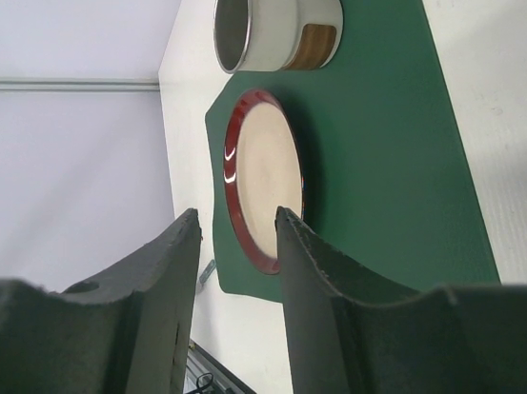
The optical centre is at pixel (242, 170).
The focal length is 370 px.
Express the cup's location in a fingertip-centered frame whose axes match the camera (x right, y down, z forward). Units: mm.
Answer: [25, -121, 110]
